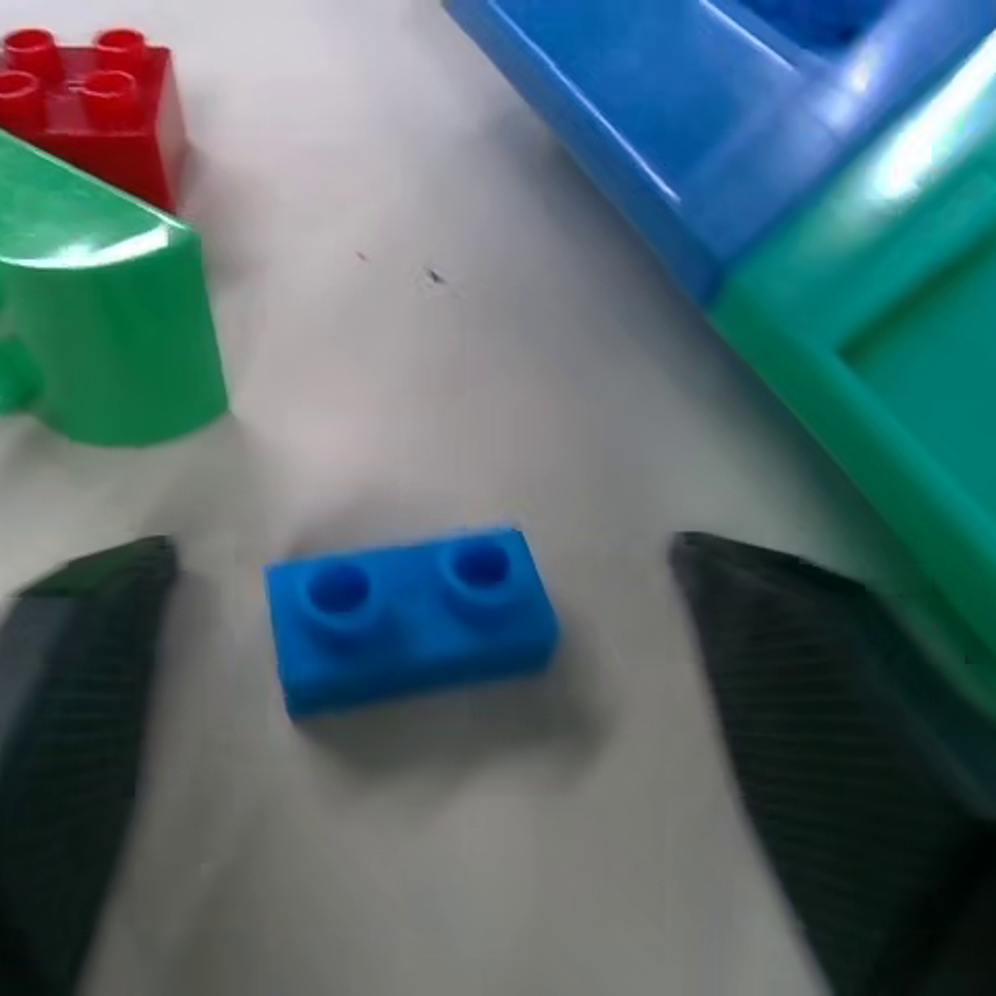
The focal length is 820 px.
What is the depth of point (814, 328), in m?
0.084
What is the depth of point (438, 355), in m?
0.128
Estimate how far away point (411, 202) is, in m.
0.151
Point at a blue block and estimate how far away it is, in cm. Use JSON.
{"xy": [409, 617], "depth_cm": 9.1}
